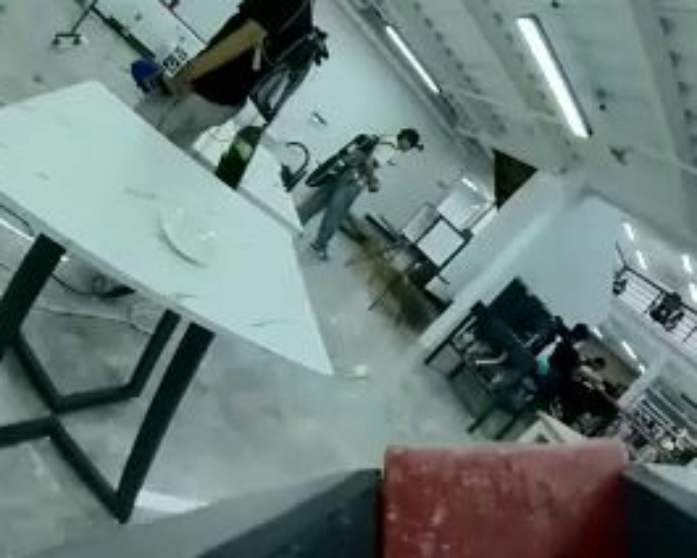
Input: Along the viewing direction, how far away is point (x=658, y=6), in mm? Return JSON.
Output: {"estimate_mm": 1541}
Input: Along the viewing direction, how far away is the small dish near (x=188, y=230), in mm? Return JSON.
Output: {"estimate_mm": 808}
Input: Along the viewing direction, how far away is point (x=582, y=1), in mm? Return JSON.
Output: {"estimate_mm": 2091}
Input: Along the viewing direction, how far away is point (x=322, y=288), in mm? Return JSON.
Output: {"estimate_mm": 3828}
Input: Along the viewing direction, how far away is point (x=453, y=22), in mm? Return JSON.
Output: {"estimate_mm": 4132}
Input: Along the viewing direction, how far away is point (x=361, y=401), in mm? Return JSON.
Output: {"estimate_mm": 2514}
